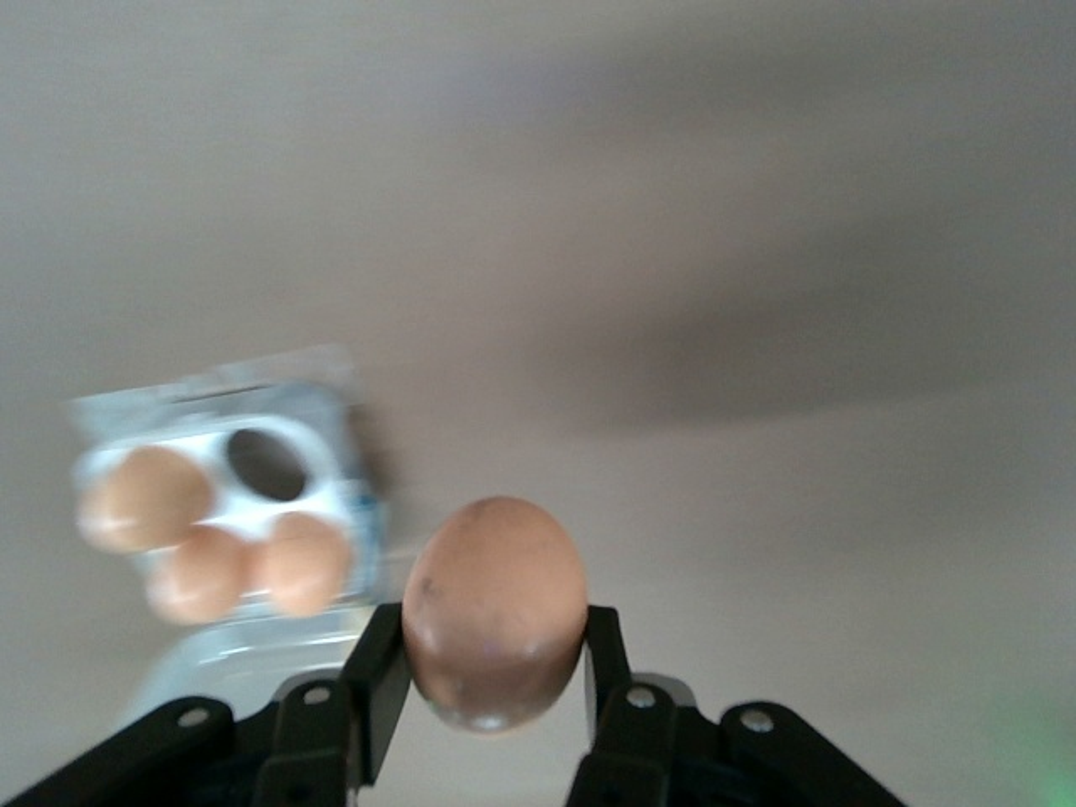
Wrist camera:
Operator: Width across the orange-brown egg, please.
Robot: 4.1 centimeters.
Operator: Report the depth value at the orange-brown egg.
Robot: 13.6 centimeters.
